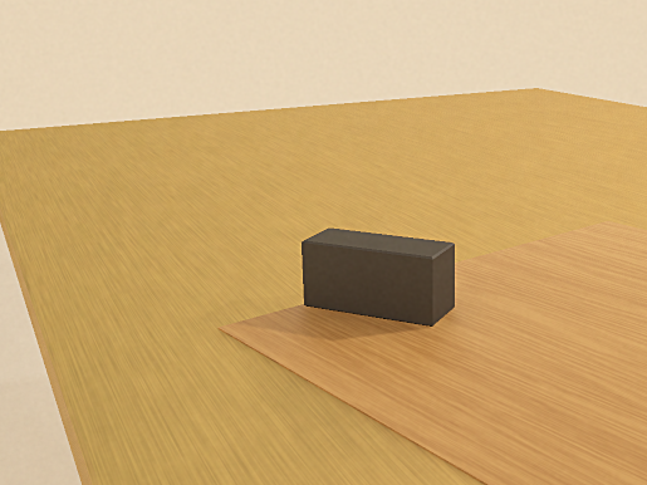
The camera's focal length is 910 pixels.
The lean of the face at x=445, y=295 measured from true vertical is 0 degrees.
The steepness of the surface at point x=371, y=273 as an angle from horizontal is 90 degrees.
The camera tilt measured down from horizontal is 16 degrees.
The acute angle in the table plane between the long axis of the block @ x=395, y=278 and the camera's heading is 60 degrees.
